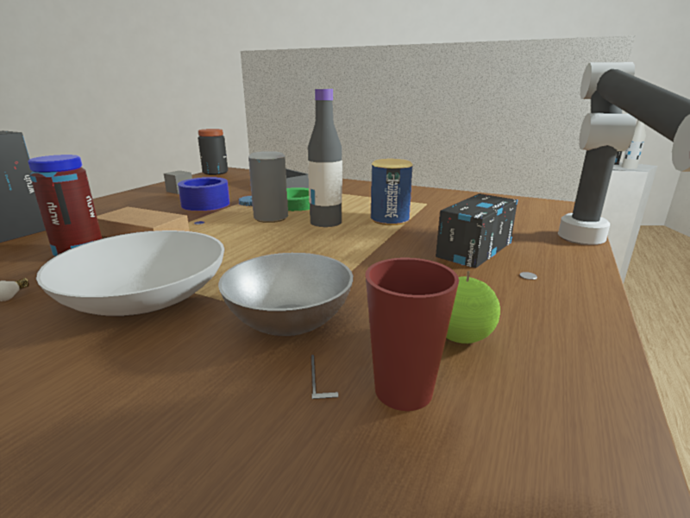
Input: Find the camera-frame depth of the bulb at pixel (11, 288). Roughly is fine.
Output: 492 mm
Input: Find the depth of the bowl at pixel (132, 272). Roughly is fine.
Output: 550 mm
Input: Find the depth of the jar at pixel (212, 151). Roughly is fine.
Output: 1153 mm
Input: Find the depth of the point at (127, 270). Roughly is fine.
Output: 549 mm
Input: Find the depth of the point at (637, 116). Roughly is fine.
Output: 510 mm
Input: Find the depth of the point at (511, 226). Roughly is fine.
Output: 655 mm
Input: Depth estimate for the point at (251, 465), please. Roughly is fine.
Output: 281 mm
